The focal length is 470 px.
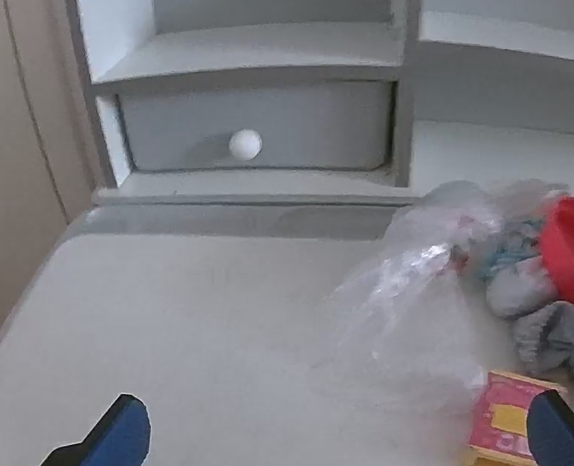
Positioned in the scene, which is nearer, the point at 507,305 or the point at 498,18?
the point at 507,305

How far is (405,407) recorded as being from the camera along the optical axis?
217mm

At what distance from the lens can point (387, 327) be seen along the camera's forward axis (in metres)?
0.259

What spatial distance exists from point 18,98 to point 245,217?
43.3 cm

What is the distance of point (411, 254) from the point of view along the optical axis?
0.300 metres

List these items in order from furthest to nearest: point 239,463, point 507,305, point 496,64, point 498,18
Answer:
point 498,18, point 496,64, point 507,305, point 239,463

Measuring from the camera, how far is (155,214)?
1.204 ft

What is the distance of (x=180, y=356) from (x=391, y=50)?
272 mm

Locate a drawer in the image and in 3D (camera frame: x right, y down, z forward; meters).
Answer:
(256, 132), at (-0.026, -0.083, 0.376)

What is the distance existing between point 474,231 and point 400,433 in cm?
14.9

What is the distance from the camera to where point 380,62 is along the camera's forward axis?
0.317 meters

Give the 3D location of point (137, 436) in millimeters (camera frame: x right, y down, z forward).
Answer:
(-36, 47, 97)

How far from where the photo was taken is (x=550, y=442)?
0.082 metres

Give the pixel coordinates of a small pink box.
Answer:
[501,430]

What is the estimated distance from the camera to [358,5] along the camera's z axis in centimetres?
41.1

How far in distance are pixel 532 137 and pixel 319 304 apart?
1.082 feet

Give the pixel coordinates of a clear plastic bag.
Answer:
(407, 306)

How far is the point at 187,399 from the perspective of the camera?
23.2 centimetres

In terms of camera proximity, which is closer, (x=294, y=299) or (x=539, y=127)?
(x=294, y=299)

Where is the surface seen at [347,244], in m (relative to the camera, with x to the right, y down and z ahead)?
(0.042, 0.008, 0.319)
